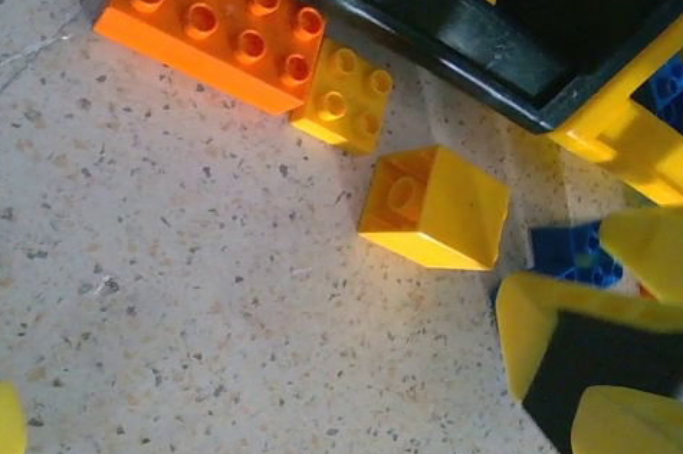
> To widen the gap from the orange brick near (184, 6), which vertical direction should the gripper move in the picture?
down
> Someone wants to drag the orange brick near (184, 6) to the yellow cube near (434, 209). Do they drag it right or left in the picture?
right
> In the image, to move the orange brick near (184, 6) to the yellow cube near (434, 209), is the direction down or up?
down
